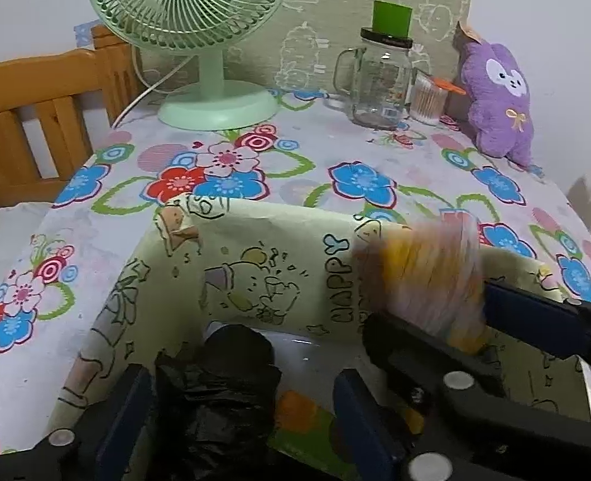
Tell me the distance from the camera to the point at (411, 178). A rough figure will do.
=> About 379 millimeters.
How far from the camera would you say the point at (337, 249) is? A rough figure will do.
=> I'd estimate 151 millimeters.
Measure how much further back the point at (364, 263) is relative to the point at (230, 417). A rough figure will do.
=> Estimated 37 millimeters.
